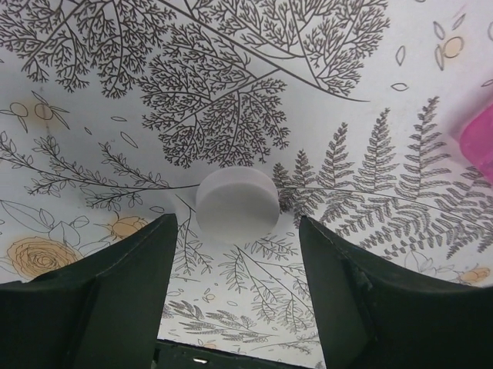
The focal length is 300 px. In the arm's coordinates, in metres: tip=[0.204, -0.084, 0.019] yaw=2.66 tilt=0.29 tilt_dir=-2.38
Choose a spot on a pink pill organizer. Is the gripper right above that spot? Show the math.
Pink pill organizer: pixel (476, 137)
Going straight down, the gripper lands at: (237, 223)
Error right in the picture ≈ 0.094 m
Error up in the picture ≈ 0.049 m
Picture right, in the arm's axes = (cos(yaw), sin(yaw)) = (cos(2.66), sin(2.66)) = (-0.886, 0.463)
Picture up, in the arm's axes = (-sin(yaw), cos(yaw)) = (-0.463, -0.886)
Move = error right · picture right + error up · picture up = 0.094 · (-0.886, 0.463) + 0.049 · (-0.463, -0.886) = (-0.106, 0.000) m
Goal = tip + move = (0.204, -0.084) + (-0.106, 0.000) = (0.098, -0.084) m
Length of the move = √((-0.106)² + 0.000²) = 0.106 m
Lined up (within 0.02 m)? 0.106 ≥ 0.02, so no
